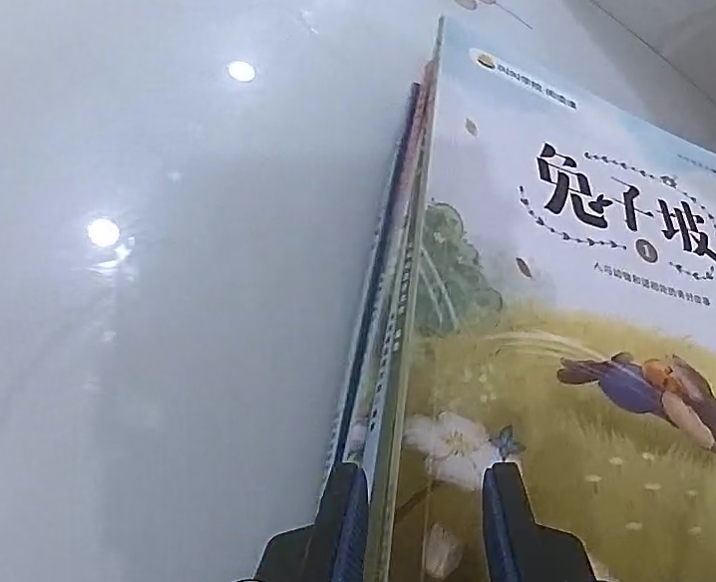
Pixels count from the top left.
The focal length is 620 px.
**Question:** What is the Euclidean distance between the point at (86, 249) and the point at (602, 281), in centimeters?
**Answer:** That's roughly 16.6 centimeters.

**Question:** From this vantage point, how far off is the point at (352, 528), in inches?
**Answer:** That's 3.8 inches.

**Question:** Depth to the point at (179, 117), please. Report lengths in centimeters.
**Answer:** The camera is 22.1 centimeters from the point at (179, 117).

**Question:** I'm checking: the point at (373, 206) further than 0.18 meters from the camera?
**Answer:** Yes

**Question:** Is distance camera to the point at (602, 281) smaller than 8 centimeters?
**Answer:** No

